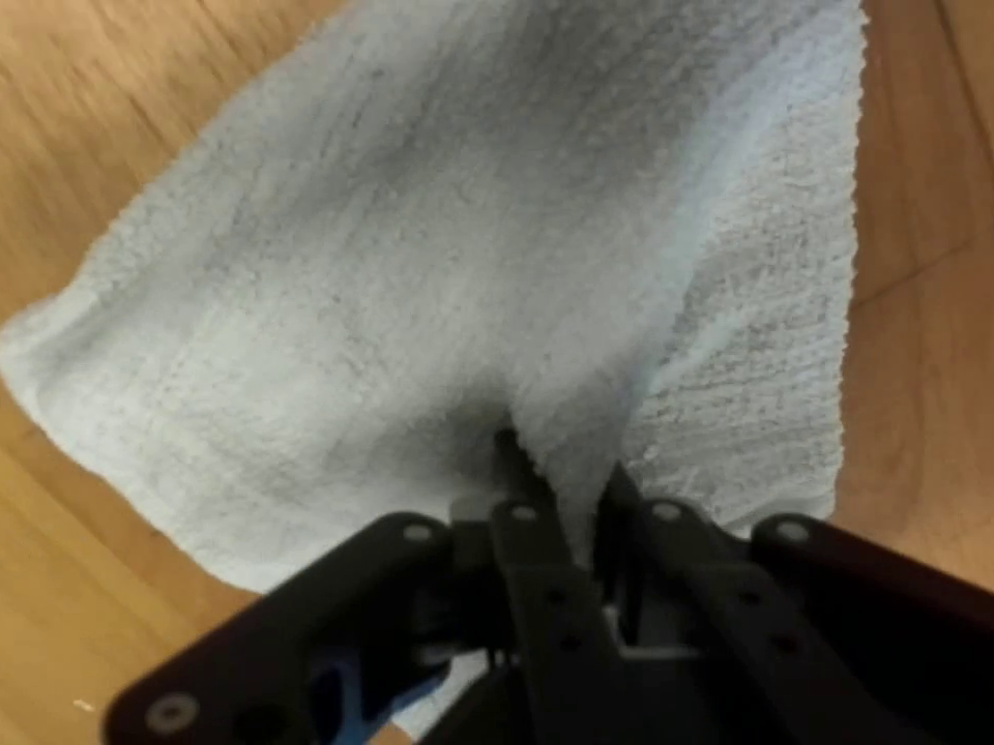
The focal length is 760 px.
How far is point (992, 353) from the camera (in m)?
0.186
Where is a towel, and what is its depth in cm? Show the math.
Pixel: (329, 301)
Opposite edges: (50, 296), (851, 296)
Size in the image = 851 - 50 = 801 px
Physical size ~ 16.4 cm
Distance from the camera = focal length * physical size / size in the image = 760 * 16.4 / 801 = 15.6 cm
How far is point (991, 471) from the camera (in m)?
0.200
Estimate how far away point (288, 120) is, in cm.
14.7
